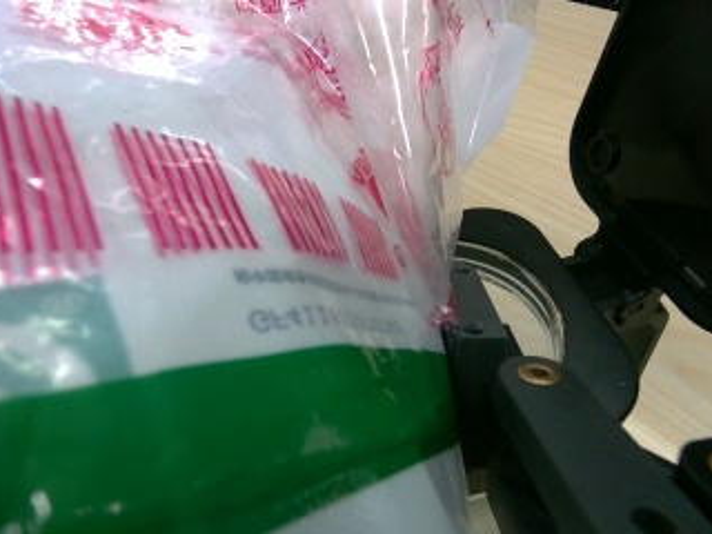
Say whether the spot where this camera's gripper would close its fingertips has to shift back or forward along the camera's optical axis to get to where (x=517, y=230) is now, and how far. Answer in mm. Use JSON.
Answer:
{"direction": "forward", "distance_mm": 24}

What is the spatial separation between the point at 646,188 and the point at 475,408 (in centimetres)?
7.7

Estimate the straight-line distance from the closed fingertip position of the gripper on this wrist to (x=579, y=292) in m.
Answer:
0.041

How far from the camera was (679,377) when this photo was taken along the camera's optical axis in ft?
0.609

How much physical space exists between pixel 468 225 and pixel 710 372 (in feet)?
0.434

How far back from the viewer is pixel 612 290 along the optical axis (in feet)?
0.389

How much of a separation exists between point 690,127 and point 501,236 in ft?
0.169

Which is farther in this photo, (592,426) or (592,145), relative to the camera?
(592,145)

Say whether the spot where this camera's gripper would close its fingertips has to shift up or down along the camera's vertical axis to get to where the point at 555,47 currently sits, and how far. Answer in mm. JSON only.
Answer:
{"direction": "up", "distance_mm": 196}

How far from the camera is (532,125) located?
324 mm

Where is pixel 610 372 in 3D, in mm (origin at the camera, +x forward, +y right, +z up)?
(92, 50, -21)

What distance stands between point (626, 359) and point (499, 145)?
0.780 ft

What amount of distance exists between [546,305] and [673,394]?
10.4 centimetres

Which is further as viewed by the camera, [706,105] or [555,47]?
[555,47]

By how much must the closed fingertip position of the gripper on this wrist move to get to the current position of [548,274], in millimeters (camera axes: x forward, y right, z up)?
(12, 35, 4)

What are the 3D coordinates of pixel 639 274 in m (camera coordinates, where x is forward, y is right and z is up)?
(0.114, 0.070, -0.002)

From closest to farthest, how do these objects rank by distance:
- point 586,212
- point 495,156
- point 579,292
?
point 579,292 → point 586,212 → point 495,156

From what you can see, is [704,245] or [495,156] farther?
[495,156]

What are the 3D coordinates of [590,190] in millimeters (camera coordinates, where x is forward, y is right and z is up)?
(128, 64, 21)

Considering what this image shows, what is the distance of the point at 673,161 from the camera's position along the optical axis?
0.104m

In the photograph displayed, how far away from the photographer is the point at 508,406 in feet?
0.209

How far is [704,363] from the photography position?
0.188 m

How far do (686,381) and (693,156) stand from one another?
0.125 metres

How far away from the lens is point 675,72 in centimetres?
10.0

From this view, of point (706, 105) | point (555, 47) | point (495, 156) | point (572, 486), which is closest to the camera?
point (572, 486)

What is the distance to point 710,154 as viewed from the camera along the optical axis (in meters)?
0.094

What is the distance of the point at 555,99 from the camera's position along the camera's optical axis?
0.347 m
